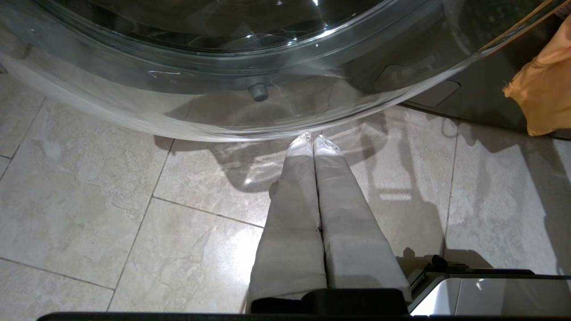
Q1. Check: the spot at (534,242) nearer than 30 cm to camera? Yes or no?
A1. No.

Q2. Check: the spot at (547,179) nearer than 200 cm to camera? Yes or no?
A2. Yes.

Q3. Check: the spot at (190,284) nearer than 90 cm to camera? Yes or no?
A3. Yes.

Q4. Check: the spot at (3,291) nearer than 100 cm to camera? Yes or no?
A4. Yes.

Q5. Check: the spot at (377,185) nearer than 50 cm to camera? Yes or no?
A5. No.

